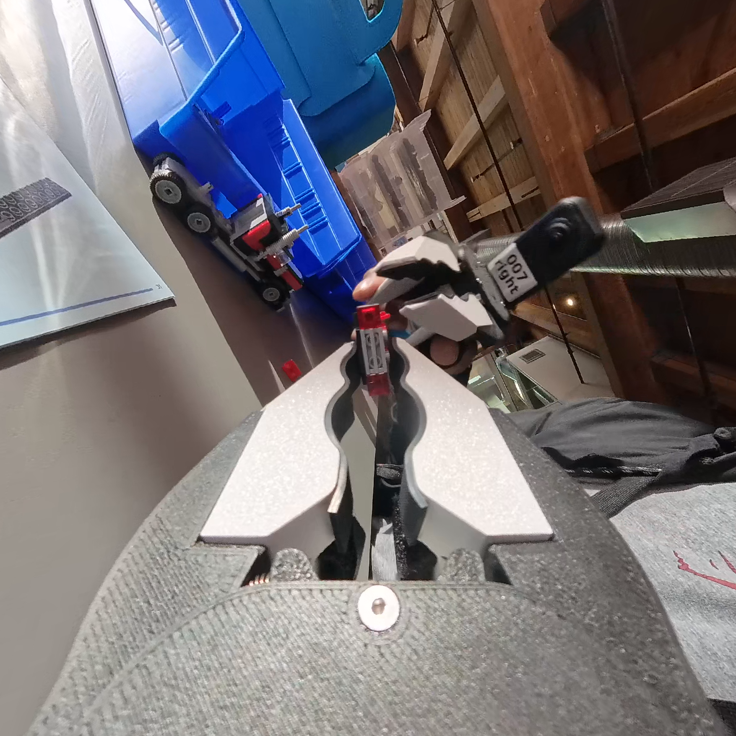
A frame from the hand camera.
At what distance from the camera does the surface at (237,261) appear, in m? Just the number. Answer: 0.28
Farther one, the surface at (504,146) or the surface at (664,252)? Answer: surface at (504,146)
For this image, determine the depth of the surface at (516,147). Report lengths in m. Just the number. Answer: 4.78
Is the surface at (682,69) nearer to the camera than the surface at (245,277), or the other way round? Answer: surface at (245,277)
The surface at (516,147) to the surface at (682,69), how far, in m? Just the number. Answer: 2.53
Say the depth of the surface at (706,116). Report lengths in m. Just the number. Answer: 2.16
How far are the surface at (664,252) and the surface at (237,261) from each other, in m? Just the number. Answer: 2.77
